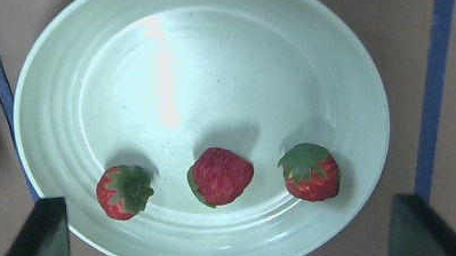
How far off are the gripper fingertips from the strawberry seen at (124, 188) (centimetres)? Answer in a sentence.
The gap from the gripper tips to the strawberry seen at (124, 188) is around 14.7 cm.
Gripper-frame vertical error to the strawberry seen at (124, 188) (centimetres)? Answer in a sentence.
The TCP, moving up or down in the gripper's frame to center on the strawberry seen at (124, 188), needs to go 5.1 cm down.
